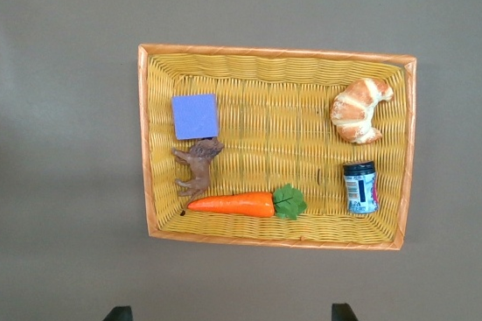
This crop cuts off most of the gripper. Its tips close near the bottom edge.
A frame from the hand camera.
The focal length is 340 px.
Depth aside, aligning with the tray at pixel (276, 52) needs a move of 4.3 centimetres right and 20.8 centimetres up.
The estimated depth of the tray at pixel (276, 52) from the camera is 46.1 centimetres.
